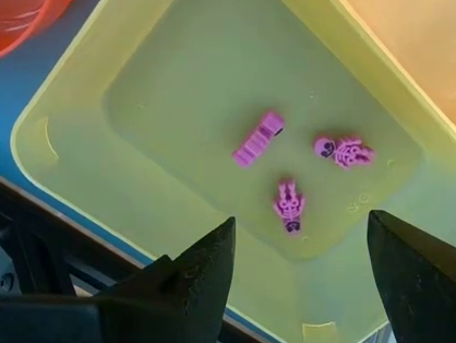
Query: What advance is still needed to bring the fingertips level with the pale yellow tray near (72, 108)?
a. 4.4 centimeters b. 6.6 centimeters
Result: b. 6.6 centimeters
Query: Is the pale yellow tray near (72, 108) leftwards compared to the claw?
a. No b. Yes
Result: b. Yes
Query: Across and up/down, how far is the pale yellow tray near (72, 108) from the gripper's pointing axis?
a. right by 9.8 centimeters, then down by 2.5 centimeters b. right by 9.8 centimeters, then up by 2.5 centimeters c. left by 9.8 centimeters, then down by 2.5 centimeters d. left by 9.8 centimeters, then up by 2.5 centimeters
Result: d. left by 9.8 centimeters, then up by 2.5 centimeters
